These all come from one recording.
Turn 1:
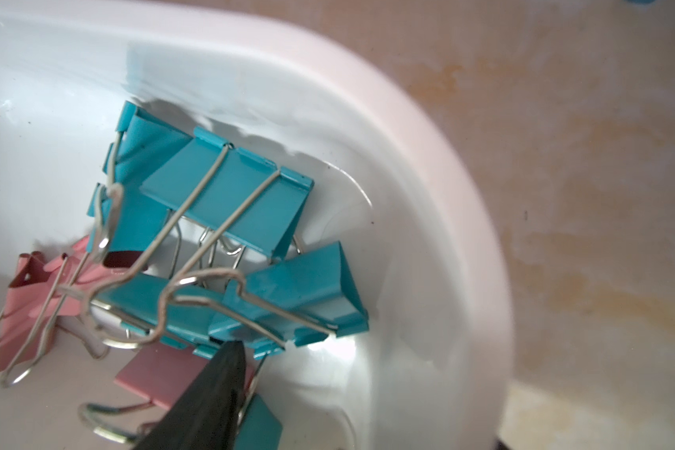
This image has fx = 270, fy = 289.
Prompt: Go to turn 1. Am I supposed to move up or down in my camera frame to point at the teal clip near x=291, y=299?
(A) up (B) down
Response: (A)

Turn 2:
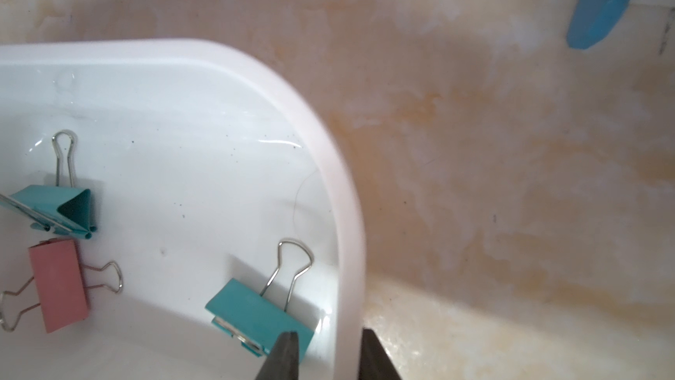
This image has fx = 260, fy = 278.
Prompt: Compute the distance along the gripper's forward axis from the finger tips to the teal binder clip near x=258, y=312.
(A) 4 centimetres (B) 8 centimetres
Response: (A)

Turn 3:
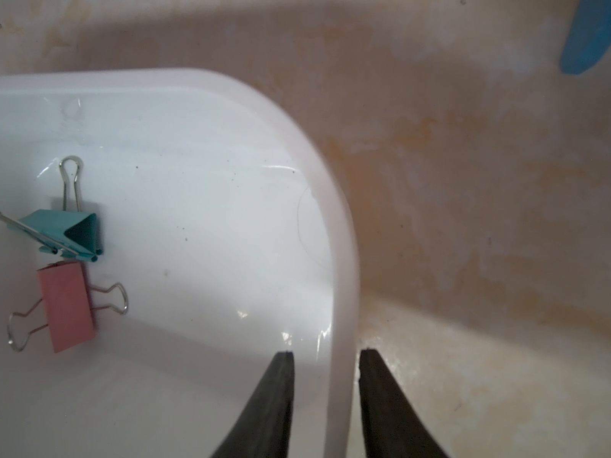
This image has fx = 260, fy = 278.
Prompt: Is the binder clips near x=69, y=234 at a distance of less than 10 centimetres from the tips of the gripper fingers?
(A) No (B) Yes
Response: (A)

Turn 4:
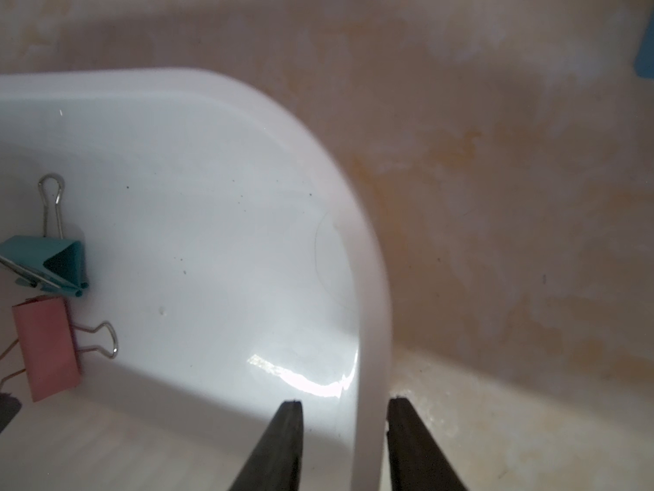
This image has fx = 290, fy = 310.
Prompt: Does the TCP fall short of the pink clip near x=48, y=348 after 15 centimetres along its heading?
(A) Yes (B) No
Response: (B)

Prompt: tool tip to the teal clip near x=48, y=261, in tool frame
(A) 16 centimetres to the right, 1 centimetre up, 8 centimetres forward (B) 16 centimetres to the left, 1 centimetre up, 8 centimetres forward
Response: (B)

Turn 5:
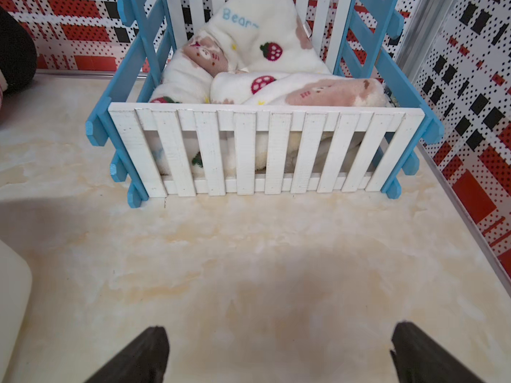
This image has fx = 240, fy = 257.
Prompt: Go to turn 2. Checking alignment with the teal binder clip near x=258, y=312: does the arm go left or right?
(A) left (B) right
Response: (A)

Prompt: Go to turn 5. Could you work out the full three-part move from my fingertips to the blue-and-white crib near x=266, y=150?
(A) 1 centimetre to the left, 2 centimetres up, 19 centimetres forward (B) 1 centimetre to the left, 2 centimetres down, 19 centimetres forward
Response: (A)

